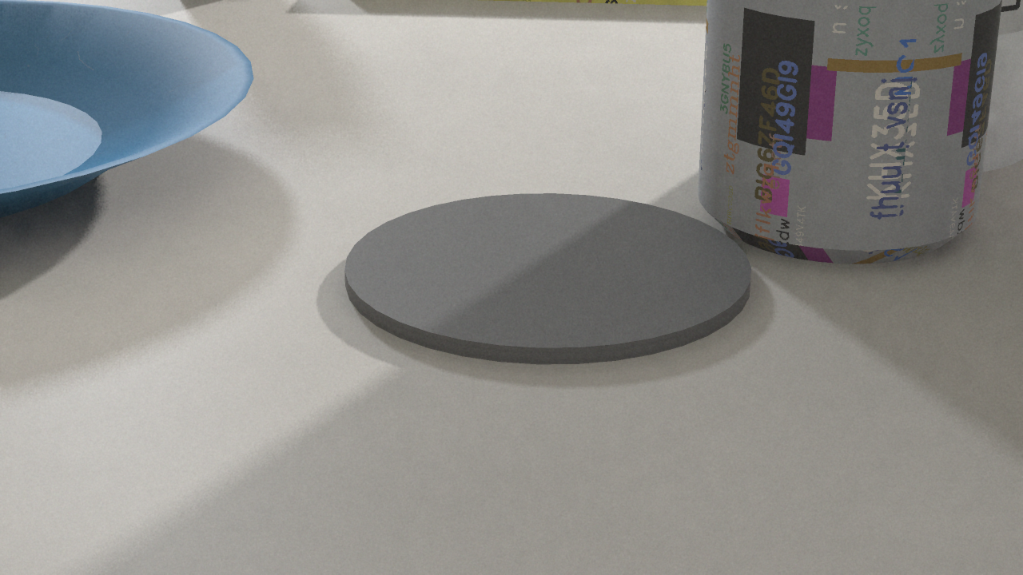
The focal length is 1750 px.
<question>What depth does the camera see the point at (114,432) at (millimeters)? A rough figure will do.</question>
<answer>approximately 350 millimeters</answer>
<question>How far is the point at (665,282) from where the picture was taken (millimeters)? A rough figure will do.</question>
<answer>approximately 411 millimeters</answer>
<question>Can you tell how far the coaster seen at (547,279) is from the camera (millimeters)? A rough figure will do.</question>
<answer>approximately 413 millimeters</answer>
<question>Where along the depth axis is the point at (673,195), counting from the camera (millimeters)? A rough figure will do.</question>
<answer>approximately 478 millimeters</answer>
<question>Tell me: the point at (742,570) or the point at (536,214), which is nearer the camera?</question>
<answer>the point at (742,570)</answer>
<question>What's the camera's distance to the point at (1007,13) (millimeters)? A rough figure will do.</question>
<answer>approximately 480 millimeters</answer>
